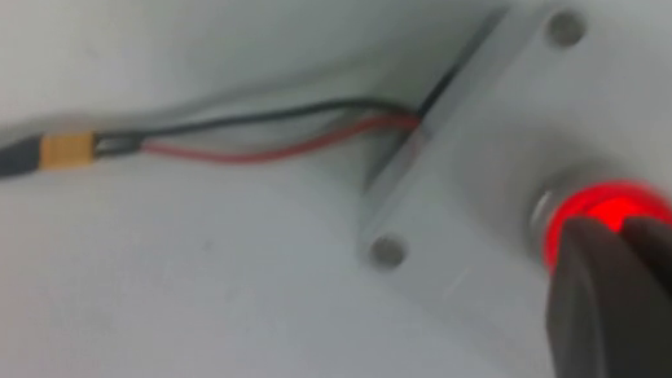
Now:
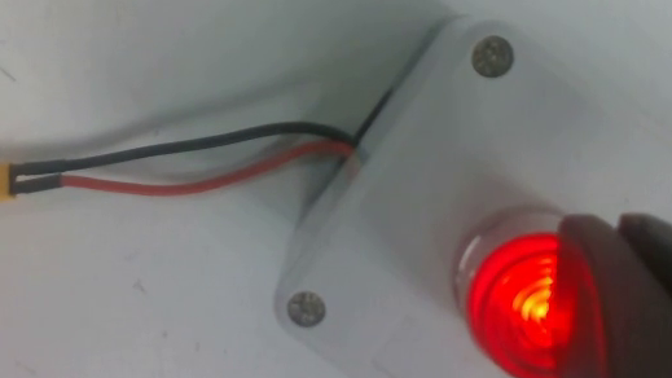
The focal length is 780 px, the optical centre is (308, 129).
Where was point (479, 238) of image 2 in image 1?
[552, 191]
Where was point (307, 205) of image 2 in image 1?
[371, 175]
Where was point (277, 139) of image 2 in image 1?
[344, 113]
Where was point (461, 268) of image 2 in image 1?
[535, 216]
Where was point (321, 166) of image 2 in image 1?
[384, 139]
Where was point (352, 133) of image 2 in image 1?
[417, 107]
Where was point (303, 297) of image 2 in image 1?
[384, 241]
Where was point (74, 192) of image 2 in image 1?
[153, 158]
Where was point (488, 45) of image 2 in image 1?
[562, 18]
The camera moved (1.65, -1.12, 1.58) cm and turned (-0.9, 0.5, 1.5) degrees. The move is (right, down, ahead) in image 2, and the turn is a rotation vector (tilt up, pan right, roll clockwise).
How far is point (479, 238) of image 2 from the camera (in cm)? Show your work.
Same point in image 1: (552, 191)
Lens distortion: small
Without the rotation = (552, 191) rotated by (0.9, -0.5, -1.5) degrees = (546, 172)
Shift in x = 546 - 479 = 67 px
Pixels from centre = 546 - 308 = 238 px
Depth = (focal length * move right - pixels from centre * move ahead) / shift = (780 * 1.65 - 238 * 1.58) / 67 = (1287 - 376.04) / 67 = 910.96 / 67 = 13.6 cm
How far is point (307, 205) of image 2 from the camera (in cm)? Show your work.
Same point in image 1: (371, 175)
Lens distortion: small
Without the rotation = (371, 175) rotated by (0.9, -0.5, -1.5) degrees = (365, 161)
Shift in x = 365 - 307 = 58 px
Pixels from centre = 365 - 308 = 57 px
Depth = (focal length * move right - pixels from centre * move ahead) / shift = (780 * 1.65 - 57 * 1.58) / 58 = (1287 - 90.06) / 58 = 1196.94 / 58 = 20.6 cm
